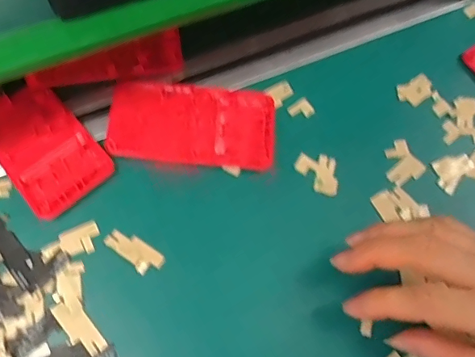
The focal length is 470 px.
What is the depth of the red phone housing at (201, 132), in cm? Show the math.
Endpoints: (108, 117), (274, 132)
True size ≈ 12.7 cm
Apparent size = sqrt((274 - 108)^2 + (132 - 117)^2) = 167 px
Distance from the camera = focal length * true size / apparent size = 470 * 12.7 / 167 = 35.7 cm
